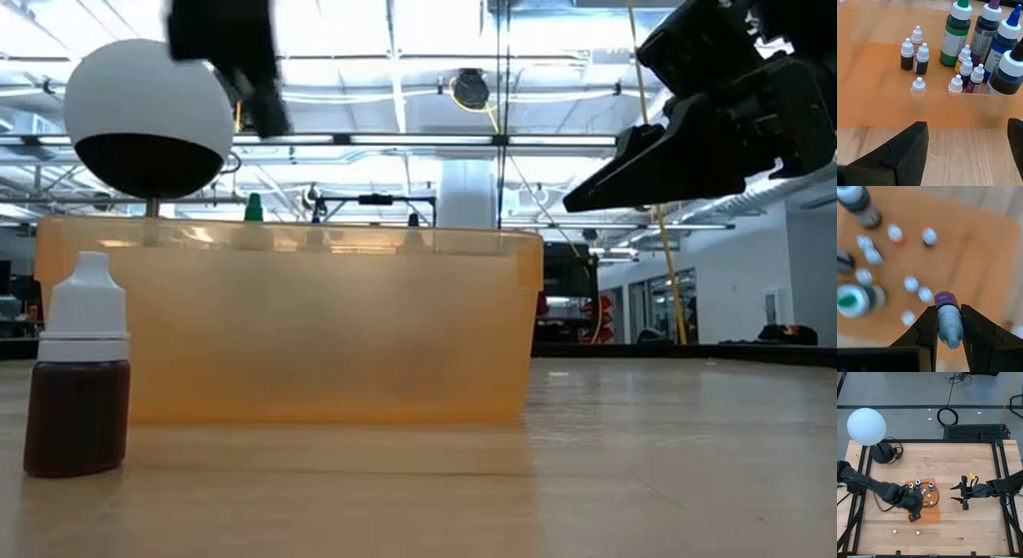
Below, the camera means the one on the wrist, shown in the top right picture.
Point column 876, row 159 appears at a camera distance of 63 mm.
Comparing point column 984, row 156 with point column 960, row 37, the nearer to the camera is point column 984, row 156.
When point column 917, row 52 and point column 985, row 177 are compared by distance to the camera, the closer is point column 985, row 177.
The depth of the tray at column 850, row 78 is 280 mm.
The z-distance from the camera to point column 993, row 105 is 206 mm.
